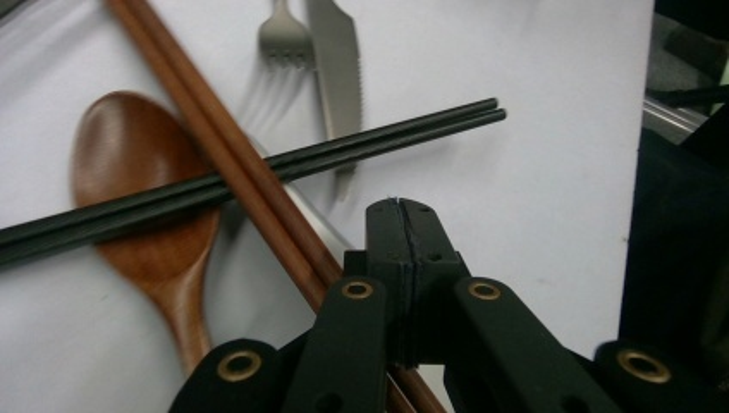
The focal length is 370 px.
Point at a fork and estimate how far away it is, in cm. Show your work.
Position in the image: (284, 38)
Opposite edges: (258, 34), (308, 34)
Apparent size = 308 - 258 = 50 px
Real size: about 2.2 cm
Depth = focal length * real size / apparent size = 370 * 2.2 / 50 = 16.3 cm
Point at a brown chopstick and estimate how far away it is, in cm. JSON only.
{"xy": [305, 257], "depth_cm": 9.4}
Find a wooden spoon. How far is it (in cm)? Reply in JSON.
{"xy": [134, 155], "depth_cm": 12.1}
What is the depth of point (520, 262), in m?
0.145
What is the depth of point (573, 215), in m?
0.158
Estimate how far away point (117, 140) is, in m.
0.121
